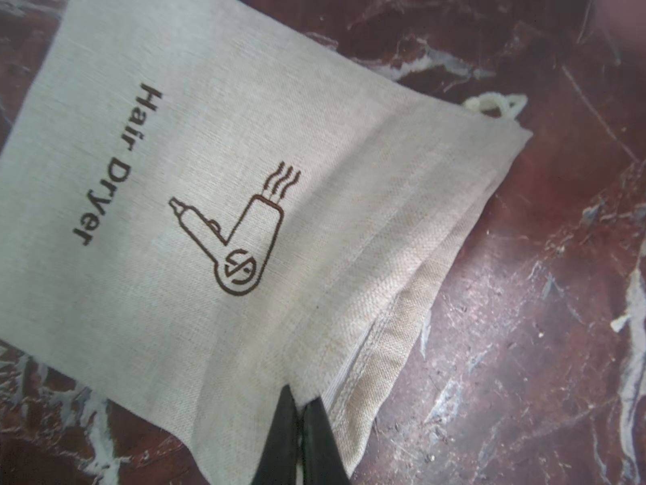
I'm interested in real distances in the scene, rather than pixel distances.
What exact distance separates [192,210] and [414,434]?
16.5 cm

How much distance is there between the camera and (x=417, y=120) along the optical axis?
14.9cm

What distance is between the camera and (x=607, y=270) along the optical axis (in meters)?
0.15

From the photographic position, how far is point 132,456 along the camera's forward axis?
0.473ft

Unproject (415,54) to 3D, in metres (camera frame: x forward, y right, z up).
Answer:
(0.152, 0.049, 0.095)

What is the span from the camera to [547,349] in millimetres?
154

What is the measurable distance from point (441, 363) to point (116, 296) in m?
0.18

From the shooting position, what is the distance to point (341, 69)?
5.87 inches

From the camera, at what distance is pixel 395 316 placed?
0.480ft

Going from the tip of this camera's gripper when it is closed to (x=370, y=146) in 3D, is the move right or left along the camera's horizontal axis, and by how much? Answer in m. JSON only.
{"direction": "right", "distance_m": 0.033}

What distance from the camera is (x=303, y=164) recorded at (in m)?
0.15

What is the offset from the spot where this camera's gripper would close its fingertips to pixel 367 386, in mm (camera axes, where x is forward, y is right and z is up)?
(48, 31, -19)

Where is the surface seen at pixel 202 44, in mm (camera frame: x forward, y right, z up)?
(144, -67, 103)

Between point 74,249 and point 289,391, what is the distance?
14.7 centimetres

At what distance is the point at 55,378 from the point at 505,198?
0.27m

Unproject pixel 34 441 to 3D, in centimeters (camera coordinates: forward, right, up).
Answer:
(14.2, -16.6, -10.7)

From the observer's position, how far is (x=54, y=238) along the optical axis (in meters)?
0.14

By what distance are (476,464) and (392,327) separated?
82mm

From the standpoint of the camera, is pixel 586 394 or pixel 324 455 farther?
pixel 586 394

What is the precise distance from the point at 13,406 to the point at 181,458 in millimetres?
103

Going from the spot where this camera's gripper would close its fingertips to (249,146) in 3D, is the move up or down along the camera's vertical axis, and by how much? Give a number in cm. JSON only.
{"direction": "up", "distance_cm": 9.9}

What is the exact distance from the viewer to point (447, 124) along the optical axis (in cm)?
14.9

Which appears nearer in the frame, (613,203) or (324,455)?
(324,455)

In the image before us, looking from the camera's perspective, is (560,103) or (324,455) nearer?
(324,455)

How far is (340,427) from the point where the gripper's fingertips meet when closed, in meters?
0.06
